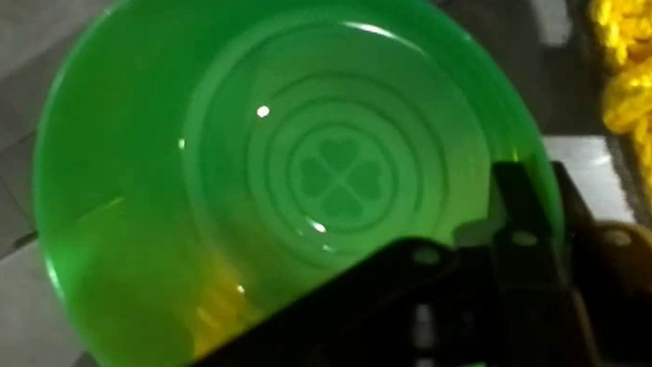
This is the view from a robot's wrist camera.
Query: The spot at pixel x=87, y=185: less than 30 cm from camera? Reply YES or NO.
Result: YES
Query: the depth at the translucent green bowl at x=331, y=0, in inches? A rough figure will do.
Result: 7 in
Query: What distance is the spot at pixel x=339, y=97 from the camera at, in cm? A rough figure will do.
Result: 19 cm
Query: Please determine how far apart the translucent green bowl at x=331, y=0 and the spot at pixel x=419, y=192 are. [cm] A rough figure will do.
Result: 6 cm
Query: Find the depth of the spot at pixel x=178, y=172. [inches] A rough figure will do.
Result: 8 in
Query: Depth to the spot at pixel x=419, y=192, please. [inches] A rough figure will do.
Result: 8 in
